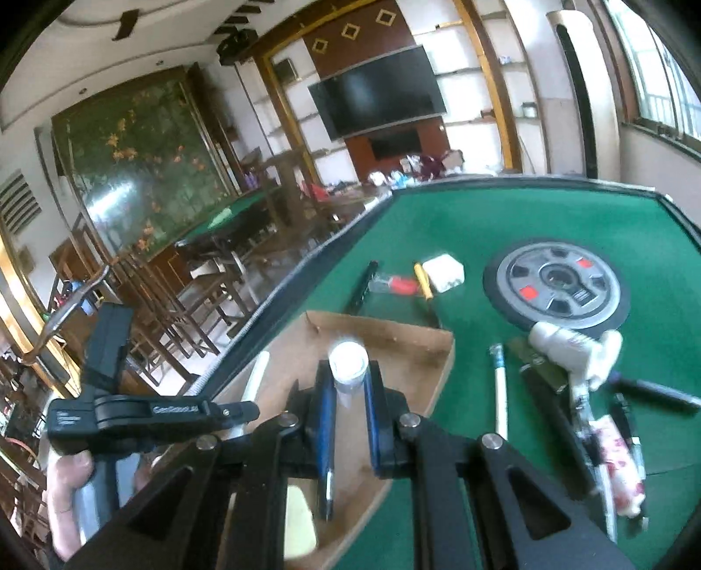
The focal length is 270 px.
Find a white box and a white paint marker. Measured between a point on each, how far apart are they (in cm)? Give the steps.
White box: pixel (445, 272), depth: about 32.3 cm
White paint marker: pixel (348, 360), depth: about 10.7 cm
Difference across the image: about 13.3 cm
Depth difference = 32.3 - 10.7 = 21.6 cm
Straight-line distance = sqrt(difference across the image^2 + depth difference^2) = sqrt(13.3^2 + 21.6^2) = 25.4 cm
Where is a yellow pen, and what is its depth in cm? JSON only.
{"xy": [423, 280], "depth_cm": 32.4}
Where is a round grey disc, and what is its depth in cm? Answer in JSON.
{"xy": [557, 285], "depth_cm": 25.6}
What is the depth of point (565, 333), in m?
0.175
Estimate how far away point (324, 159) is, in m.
2.646
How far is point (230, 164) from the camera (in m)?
2.754
